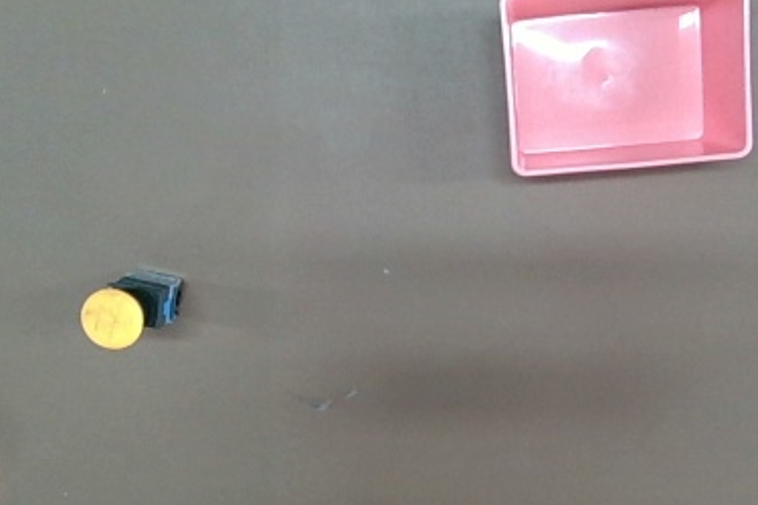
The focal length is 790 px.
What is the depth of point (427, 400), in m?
0.575
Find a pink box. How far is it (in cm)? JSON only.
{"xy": [627, 69], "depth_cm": 52.3}
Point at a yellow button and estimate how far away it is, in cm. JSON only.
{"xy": [110, 314], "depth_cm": 48.7}
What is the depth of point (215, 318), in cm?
56.6
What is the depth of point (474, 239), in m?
0.551
